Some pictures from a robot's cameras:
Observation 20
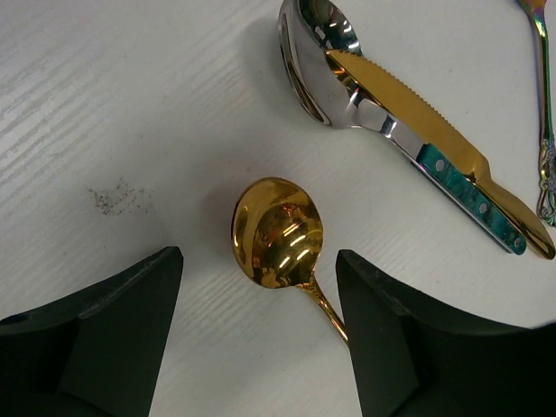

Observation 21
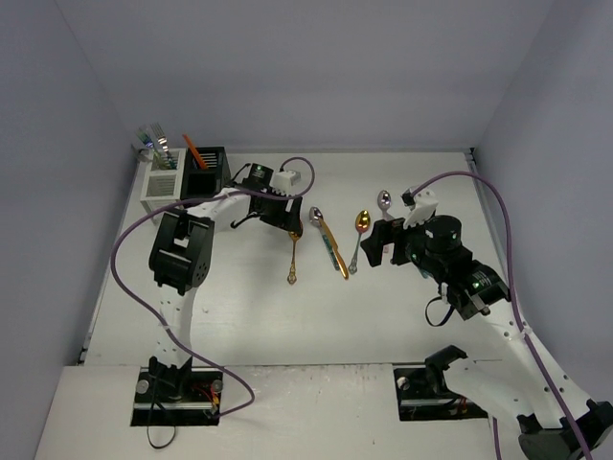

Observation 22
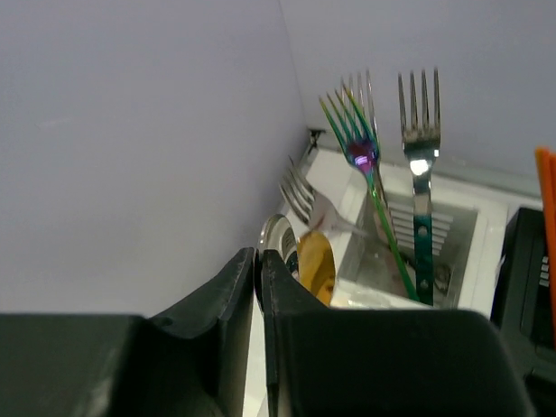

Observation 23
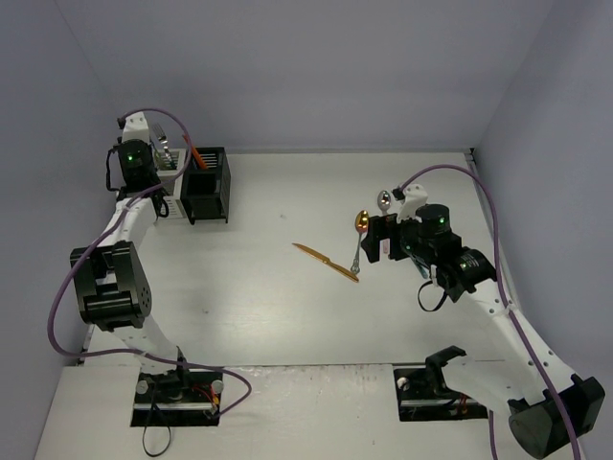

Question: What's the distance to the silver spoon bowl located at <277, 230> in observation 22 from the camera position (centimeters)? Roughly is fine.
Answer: 15 cm

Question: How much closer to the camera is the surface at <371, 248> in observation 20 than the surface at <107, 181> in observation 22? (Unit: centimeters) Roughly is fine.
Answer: 5 cm

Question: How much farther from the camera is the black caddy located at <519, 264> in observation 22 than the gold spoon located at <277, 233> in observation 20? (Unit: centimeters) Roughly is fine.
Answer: 7 cm

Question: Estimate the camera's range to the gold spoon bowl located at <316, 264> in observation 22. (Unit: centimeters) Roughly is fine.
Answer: 19 cm

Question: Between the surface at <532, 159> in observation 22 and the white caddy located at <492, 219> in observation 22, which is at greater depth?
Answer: the surface at <532, 159> in observation 22

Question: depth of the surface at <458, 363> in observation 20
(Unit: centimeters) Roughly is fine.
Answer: 5 cm

